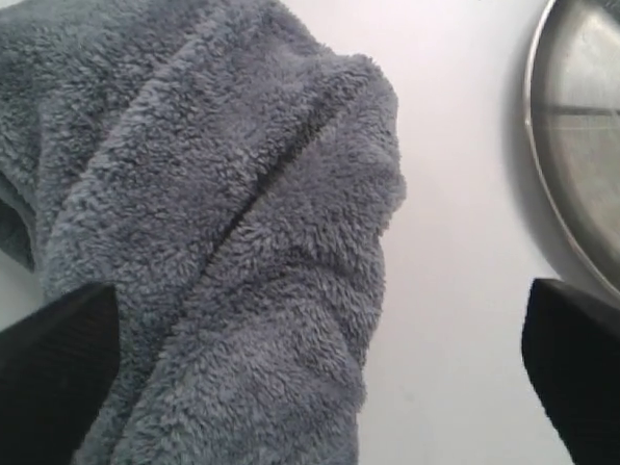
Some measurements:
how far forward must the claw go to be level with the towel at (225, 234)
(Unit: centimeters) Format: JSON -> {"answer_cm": 5.0}
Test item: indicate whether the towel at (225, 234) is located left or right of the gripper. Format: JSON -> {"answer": "left"}
